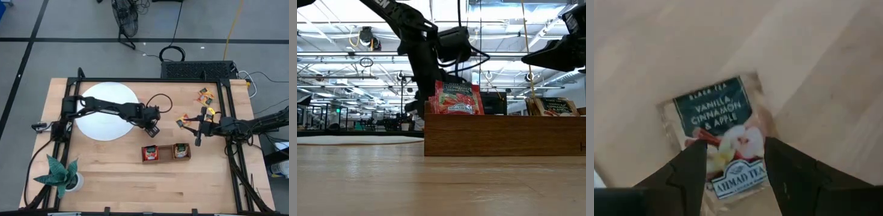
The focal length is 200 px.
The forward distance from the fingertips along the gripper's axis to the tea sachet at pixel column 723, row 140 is 0.6cm.
